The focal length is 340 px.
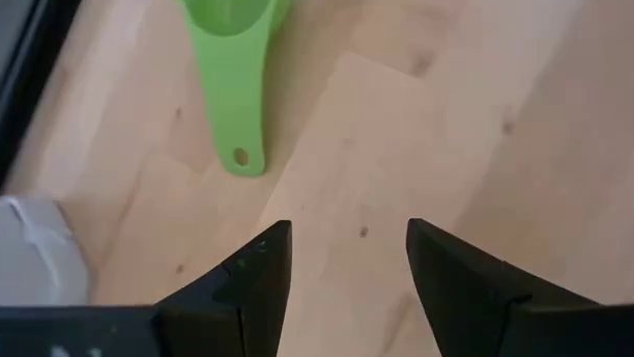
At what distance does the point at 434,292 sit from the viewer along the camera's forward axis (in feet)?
0.28

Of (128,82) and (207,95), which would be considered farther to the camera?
(128,82)

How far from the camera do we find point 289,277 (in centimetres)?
9.7

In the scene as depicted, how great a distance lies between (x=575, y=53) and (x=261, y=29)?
0.15 m

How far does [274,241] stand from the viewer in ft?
0.28

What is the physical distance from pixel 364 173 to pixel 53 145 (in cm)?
22.6

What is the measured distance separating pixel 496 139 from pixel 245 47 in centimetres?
13.2

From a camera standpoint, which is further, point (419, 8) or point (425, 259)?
point (419, 8)

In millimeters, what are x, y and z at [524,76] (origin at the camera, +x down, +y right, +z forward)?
(-48, 97, 155)

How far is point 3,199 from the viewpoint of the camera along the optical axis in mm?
213

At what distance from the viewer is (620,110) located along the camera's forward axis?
0.14 m

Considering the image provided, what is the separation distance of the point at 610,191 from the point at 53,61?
1.149 feet

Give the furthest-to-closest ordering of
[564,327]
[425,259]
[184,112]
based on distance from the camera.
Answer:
[184,112] > [425,259] > [564,327]

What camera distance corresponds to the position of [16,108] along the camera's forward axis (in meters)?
0.25

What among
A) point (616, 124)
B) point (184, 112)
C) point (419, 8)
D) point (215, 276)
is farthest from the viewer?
point (184, 112)

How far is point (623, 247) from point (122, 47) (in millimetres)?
302

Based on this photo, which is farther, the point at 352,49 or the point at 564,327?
the point at 352,49

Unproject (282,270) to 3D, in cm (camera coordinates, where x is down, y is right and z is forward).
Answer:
(2.4, -0.9, 8.7)

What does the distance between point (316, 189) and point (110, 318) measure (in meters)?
0.15

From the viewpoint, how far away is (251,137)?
0.18 meters

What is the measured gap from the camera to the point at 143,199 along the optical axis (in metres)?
0.21

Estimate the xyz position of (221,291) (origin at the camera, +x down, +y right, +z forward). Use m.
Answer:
(0.021, -0.017, 0.061)

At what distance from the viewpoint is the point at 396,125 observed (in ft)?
0.56
